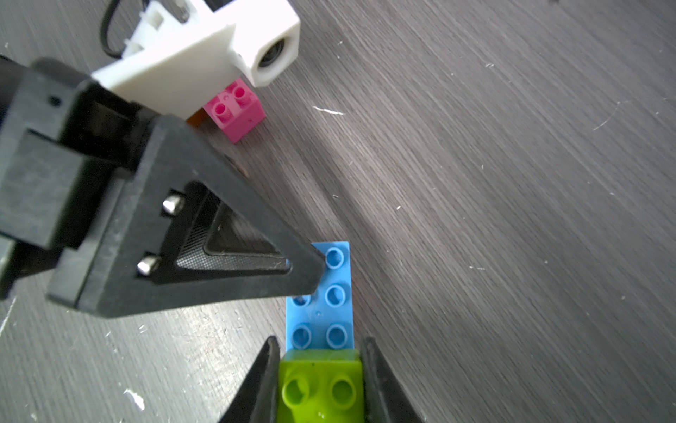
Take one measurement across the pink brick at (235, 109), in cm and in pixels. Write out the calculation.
True span ≈ 3.1 cm
Edge pixels: (218, 125), (254, 94)
Span in the image = sqrt((254 - 218)^2 + (125 - 94)^2) = 48 px
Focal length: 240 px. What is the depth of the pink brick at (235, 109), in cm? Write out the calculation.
Depth = focal length * true span / span in the image = 240 * 3.1 / 48 = 15.5 cm
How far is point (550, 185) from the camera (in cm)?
15.3
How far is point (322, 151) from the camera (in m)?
0.167
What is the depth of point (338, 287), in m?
0.109
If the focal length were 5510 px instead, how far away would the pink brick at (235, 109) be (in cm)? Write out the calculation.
Depth = focal length * true span / span in the image = 5510 * 3.1 / 48 = 355.9 cm
